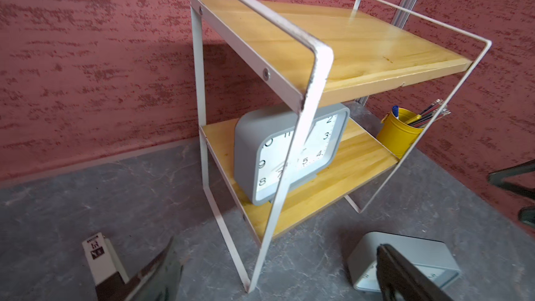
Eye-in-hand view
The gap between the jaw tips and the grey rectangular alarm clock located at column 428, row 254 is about 0.35 m.
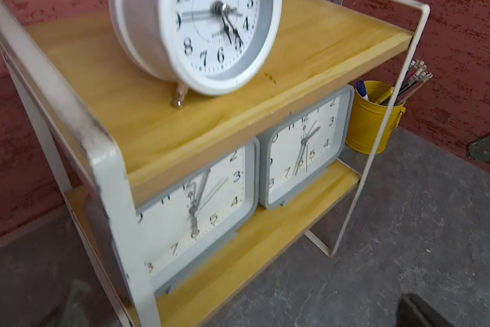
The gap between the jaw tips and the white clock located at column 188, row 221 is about 0.18 m.
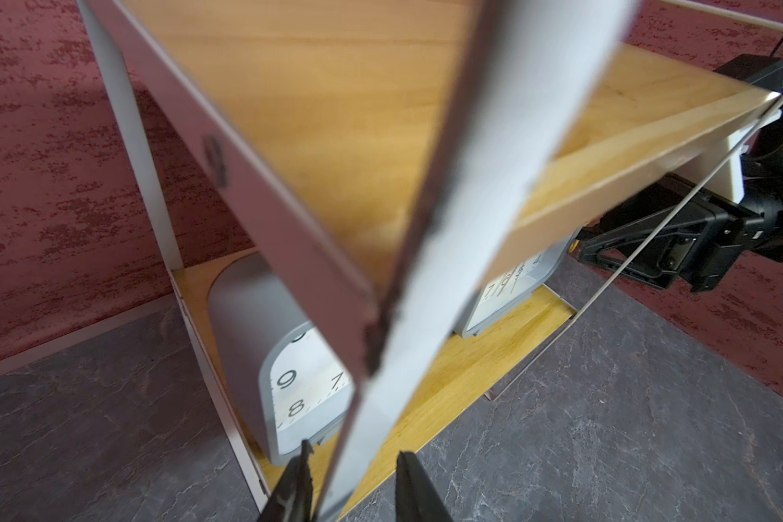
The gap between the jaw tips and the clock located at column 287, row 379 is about 0.05 m.
